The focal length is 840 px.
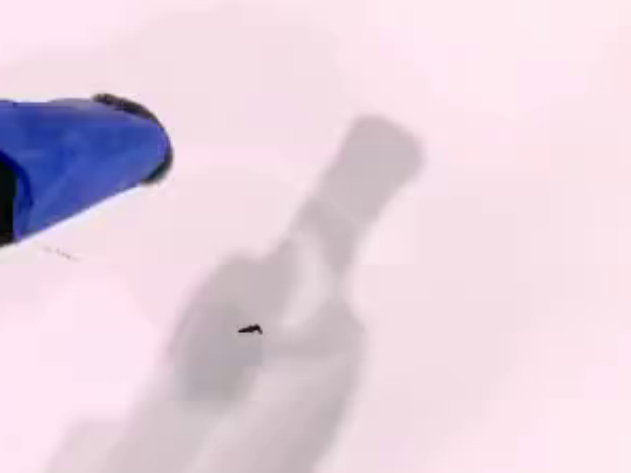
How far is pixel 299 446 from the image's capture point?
14.6 centimetres

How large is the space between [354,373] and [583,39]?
2.48 inches

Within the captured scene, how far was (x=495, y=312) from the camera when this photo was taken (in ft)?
0.431

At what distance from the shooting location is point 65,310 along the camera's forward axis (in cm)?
17.6

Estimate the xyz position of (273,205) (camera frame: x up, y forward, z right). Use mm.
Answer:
(6, 151, -8)

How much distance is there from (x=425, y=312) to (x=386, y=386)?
0.014 metres

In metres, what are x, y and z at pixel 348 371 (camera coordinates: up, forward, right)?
(-0.022, 0.142, 0.005)

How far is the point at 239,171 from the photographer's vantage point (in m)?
0.156

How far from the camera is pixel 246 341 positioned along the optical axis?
0.153 m

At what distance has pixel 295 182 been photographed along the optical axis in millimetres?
149

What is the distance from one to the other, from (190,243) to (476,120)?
0.191 feet

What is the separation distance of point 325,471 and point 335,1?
8.2 centimetres

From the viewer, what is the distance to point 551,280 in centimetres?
12.8

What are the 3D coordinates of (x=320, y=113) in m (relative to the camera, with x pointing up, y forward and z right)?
(0.022, 0.149, 0.001)

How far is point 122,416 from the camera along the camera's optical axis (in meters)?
0.167

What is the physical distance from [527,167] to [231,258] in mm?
55

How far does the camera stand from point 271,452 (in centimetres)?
14.9

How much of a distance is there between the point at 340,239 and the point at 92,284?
59mm
